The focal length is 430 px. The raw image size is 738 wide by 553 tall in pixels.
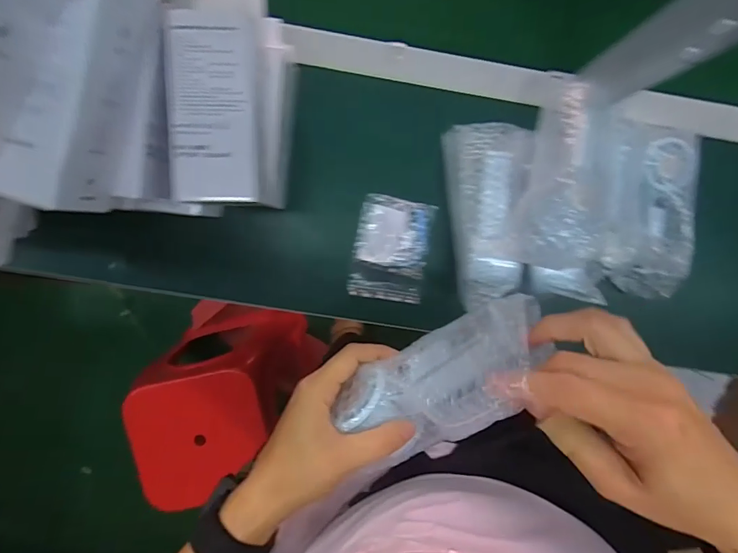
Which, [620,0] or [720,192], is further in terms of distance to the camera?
[720,192]

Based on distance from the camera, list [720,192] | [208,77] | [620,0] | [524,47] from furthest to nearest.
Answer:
[720,192] > [524,47] > [620,0] > [208,77]

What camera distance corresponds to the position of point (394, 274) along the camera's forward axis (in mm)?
532

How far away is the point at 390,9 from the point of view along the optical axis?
0.604 m

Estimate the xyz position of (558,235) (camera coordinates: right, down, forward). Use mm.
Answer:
(186, -40, 413)

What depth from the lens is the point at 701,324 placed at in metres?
0.801

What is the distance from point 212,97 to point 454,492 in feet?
1.234

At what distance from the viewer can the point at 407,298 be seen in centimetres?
54.2

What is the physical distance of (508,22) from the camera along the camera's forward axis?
56.1cm

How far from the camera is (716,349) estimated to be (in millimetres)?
776

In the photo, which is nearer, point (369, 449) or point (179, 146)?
point (369, 449)

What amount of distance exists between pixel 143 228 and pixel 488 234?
410mm

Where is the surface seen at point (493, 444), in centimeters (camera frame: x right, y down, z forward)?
(11.9, 16.0, 40.4)

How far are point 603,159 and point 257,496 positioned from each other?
0.455m

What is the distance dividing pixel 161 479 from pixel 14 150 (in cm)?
74.9

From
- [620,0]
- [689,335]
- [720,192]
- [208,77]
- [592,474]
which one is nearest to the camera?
[592,474]

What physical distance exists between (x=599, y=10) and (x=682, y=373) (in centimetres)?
55.1

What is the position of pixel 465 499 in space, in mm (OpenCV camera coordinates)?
(70, 161, 307)

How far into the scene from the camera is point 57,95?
30.9cm

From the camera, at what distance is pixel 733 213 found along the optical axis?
0.729m

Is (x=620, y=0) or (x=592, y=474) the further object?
(x=620, y=0)

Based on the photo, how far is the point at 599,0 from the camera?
48.1cm
